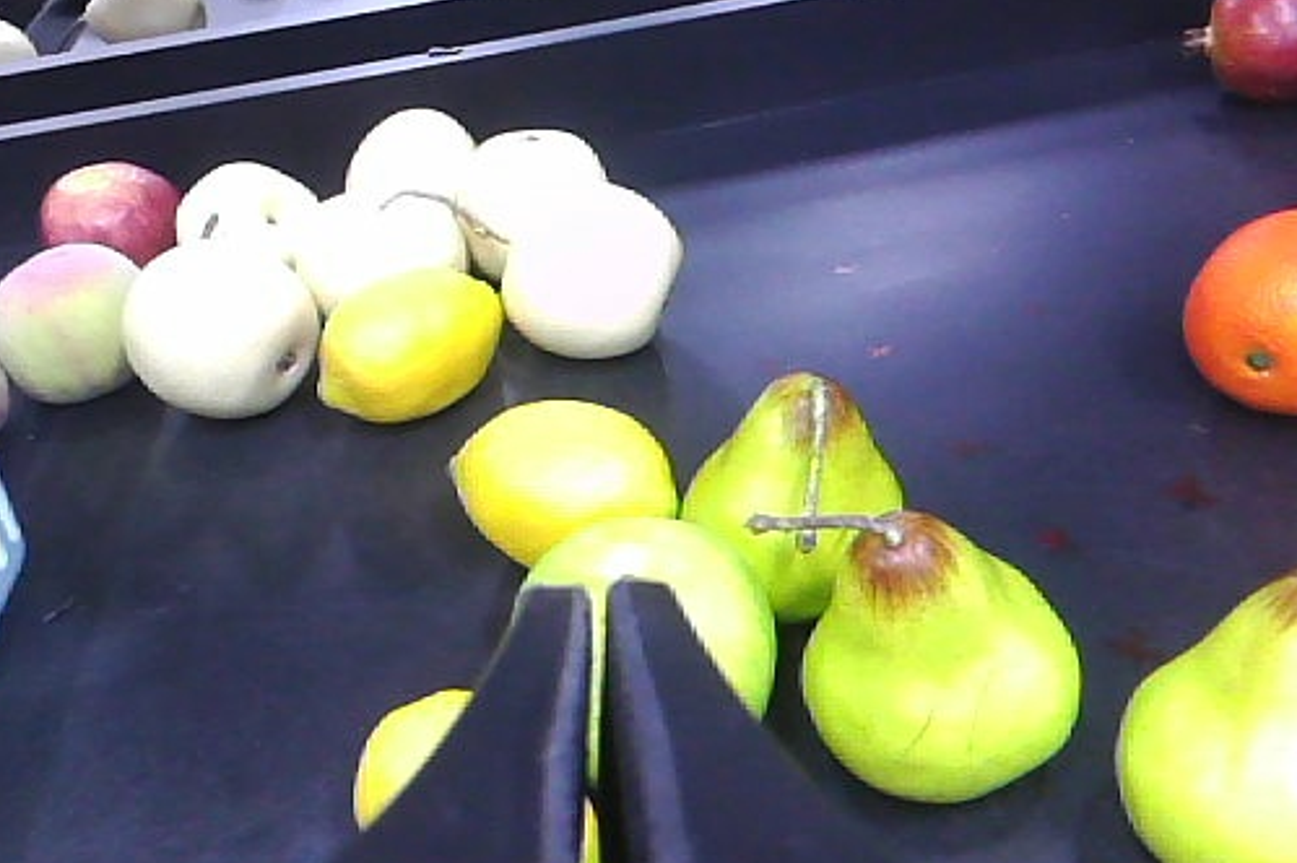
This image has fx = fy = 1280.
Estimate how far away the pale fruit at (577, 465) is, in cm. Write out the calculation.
True size ≈ 7.6 cm
Edges: (464, 505), (655, 439)
Apparent size = √((655 − 464)² + (505 − 439)²) = 202 px
Distance = focal length × true size ÷ apparent size = 1280 × 7.6 ÷ 202 = 48.2 cm
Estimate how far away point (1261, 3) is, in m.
0.695
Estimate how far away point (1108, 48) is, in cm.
82.7
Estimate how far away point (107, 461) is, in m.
0.600
